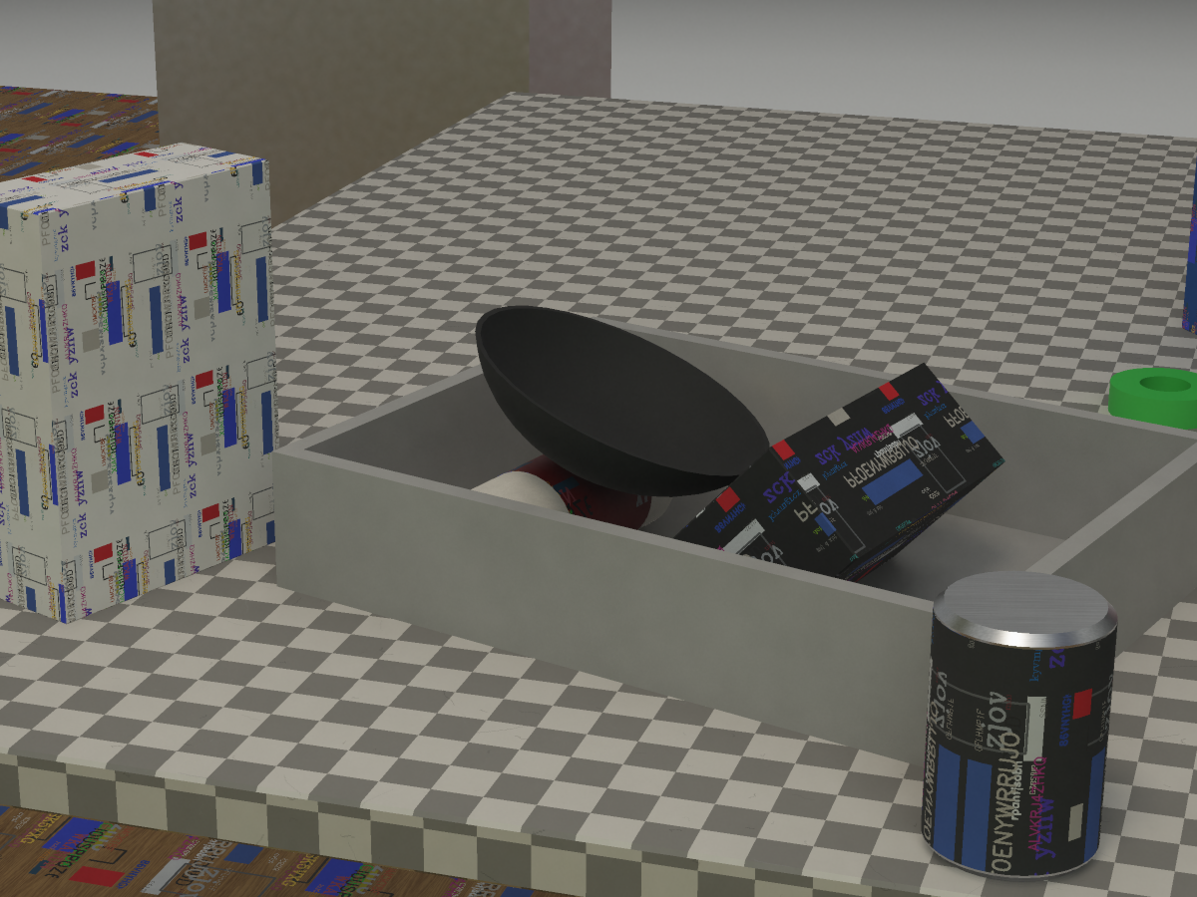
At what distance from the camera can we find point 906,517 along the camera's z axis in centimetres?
121.1

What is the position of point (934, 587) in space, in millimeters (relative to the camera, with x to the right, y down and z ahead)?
(175, 73, 1311)

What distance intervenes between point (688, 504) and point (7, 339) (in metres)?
0.401

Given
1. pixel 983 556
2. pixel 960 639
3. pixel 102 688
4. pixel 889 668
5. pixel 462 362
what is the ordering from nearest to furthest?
pixel 960 639, pixel 889 668, pixel 102 688, pixel 983 556, pixel 462 362

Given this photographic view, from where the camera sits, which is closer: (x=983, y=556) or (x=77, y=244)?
(x=77, y=244)

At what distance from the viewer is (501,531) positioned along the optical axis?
1.219 m

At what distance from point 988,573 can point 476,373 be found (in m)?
0.447

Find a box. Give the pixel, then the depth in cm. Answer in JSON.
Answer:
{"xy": [853, 482], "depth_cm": 120.2}

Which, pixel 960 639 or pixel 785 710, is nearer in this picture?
pixel 960 639

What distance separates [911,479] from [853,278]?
676mm

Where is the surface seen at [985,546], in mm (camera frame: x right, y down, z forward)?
(210, 53, 1366)

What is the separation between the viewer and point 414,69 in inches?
109.49

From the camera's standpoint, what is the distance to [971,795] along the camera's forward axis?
1.014 metres

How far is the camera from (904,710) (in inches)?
43.99

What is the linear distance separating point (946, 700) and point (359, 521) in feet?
1.217

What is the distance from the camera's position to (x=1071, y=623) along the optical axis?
3.270 feet

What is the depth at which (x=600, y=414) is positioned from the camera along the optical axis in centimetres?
135.8

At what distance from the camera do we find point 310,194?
9.406 feet
